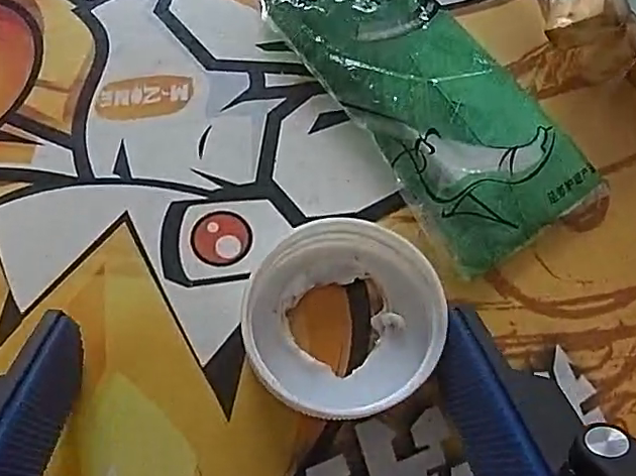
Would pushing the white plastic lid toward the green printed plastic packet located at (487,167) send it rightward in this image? Yes
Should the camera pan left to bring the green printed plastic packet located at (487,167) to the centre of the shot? No
